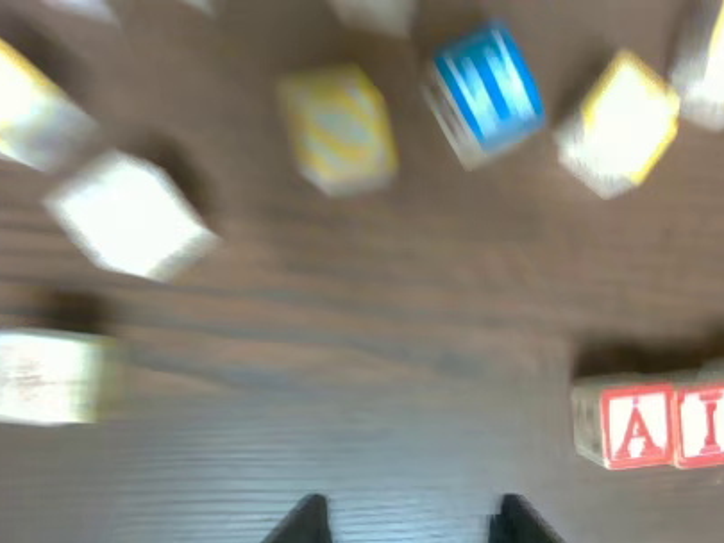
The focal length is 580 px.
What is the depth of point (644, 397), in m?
0.22
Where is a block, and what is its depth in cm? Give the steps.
Pixel: (483, 97)
Opposite edges: (439, 119), (530, 70)
Size in the image = sqrt((530 - 439)^2 + (119 - 70)^2) = 103 px
Real size ≈ 3.8 cm
Depth = focal length * real size / size in the image = 580 * 3.8 / 103 = 21.4 cm
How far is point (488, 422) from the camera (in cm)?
24.6
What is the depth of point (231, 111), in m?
0.23
